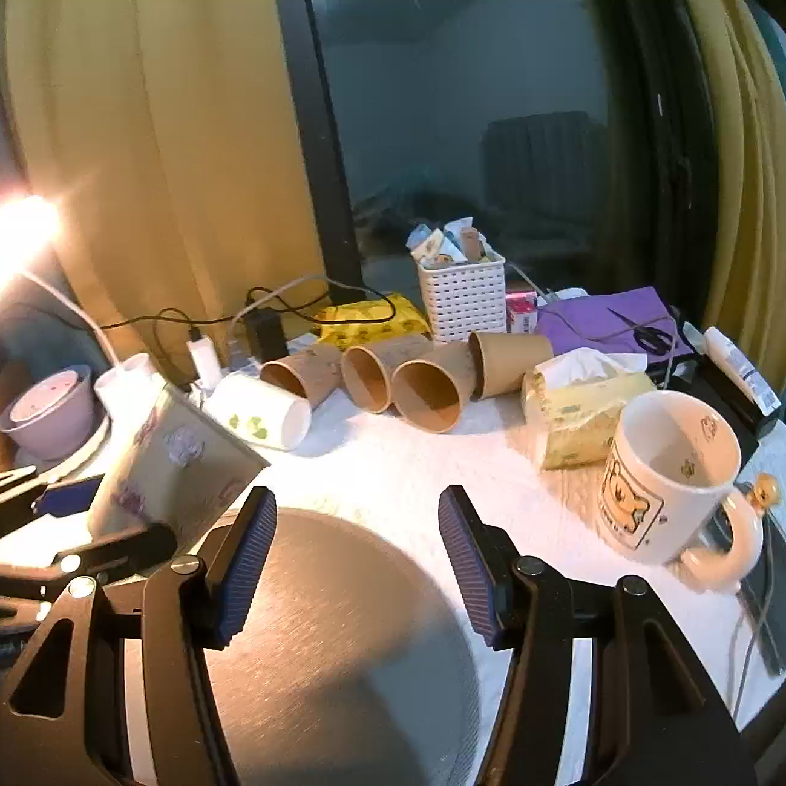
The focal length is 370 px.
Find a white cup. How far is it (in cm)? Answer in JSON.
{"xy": [262, 412], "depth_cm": 33.9}
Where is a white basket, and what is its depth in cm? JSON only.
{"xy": [464, 298], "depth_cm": 41.3}
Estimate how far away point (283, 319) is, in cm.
48.0
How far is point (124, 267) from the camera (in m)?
0.39
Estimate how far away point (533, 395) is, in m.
0.29
